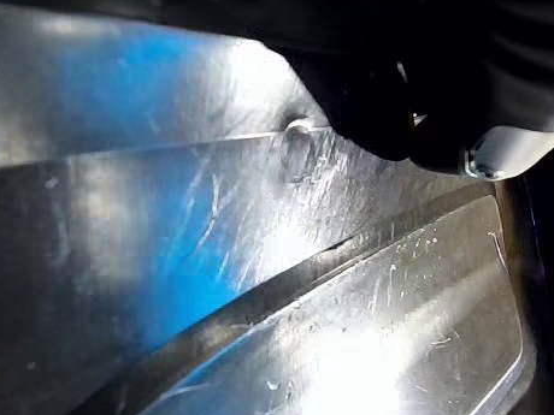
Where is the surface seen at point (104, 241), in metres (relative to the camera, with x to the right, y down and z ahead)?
(-0.029, 0.006, 0.065)

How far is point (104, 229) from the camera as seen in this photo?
0.065 metres

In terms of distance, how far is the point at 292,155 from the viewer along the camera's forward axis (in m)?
0.084

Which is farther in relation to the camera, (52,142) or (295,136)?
(295,136)

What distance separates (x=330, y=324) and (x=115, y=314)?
5.1 centimetres

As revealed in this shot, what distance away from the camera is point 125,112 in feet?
0.214

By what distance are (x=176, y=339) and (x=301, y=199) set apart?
0.040 metres

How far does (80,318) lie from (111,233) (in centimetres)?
1.5

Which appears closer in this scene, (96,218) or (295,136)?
(96,218)

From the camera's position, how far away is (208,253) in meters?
0.073

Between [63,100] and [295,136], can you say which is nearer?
[63,100]

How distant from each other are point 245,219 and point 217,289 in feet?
0.050

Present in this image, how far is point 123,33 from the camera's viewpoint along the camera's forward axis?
0.217ft

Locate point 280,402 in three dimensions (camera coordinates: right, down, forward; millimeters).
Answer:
(1, 43, 80)

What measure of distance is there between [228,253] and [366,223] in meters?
0.044

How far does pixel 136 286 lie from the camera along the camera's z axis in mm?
67

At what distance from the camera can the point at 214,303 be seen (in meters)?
0.074

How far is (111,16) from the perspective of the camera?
6.5 cm

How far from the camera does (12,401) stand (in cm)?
6.0

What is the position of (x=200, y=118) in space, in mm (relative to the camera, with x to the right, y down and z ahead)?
(-14, -17, 71)
